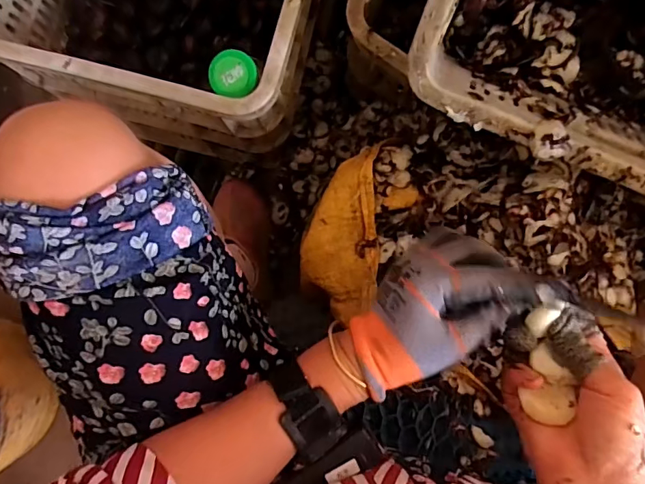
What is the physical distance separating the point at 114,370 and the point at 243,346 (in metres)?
0.093

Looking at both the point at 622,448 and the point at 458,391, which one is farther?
the point at 458,391

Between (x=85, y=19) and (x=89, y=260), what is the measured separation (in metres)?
0.477

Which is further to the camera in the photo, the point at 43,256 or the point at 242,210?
the point at 242,210

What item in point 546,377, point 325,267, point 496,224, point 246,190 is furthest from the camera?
point 246,190

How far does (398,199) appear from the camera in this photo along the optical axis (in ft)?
1.661

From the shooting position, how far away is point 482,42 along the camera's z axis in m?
0.494

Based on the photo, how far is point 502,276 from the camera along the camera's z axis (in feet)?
1.018

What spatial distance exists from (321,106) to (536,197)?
0.378 metres

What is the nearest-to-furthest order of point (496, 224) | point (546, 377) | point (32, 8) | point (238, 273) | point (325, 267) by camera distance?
point (546, 377), point (238, 273), point (496, 224), point (325, 267), point (32, 8)

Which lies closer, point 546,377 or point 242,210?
point 546,377

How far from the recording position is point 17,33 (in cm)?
56.3

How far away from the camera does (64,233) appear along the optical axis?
0.261 m

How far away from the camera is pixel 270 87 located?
1.547ft

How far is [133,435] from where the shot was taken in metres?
0.305

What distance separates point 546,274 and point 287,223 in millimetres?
410

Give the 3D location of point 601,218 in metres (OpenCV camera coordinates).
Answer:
(0.323, -0.027, 0.558)

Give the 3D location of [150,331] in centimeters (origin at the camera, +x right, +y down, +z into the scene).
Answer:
(-10.7, 5.5, 29.4)

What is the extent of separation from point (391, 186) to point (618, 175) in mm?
205

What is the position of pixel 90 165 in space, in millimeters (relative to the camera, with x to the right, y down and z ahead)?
(-137, -45, 280)

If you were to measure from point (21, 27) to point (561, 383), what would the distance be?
0.675m

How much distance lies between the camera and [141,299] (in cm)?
28.5

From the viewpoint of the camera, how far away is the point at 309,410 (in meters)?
0.307
